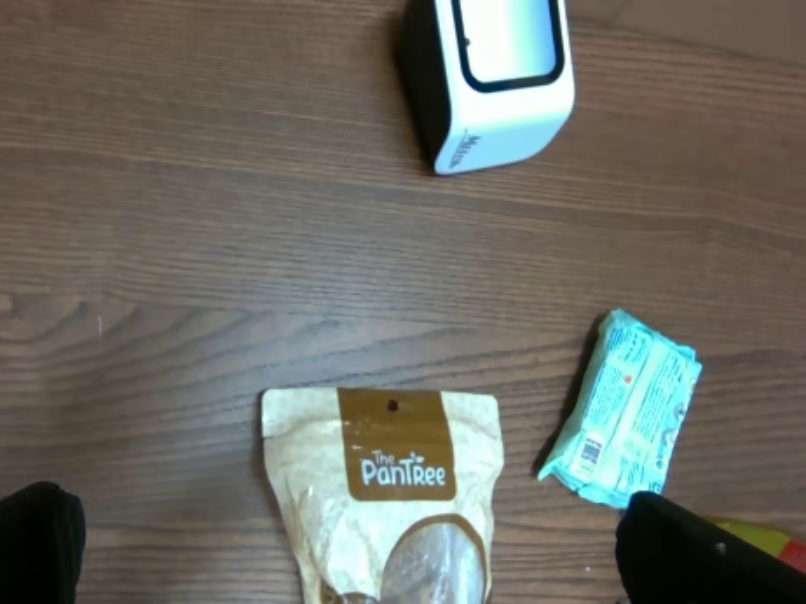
Grasp planning: width of the teal packet located at (613, 451), in meters? My estimate is 0.072 m.
how long is the thing, the teal packet located at (613, 451)
(Unit: meters) Approximately 0.118 m.
How far off is the white barcode scanner located at (485, 58) from whoever took this picture, in meters? Roughly 0.332 m.
